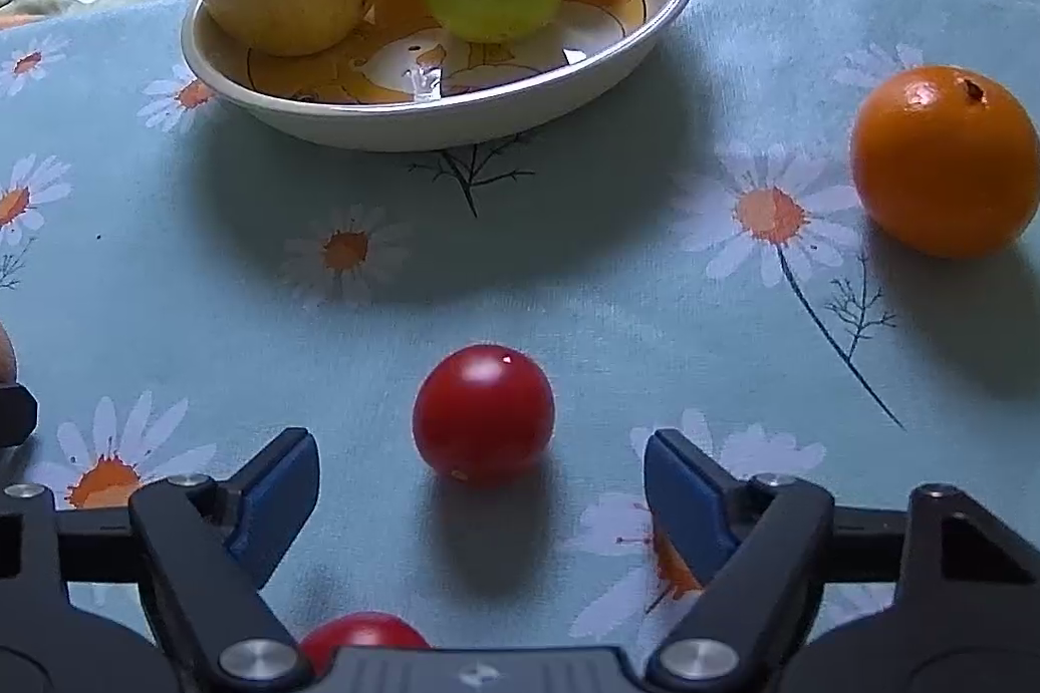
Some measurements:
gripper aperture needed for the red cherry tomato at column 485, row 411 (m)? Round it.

0.03 meters

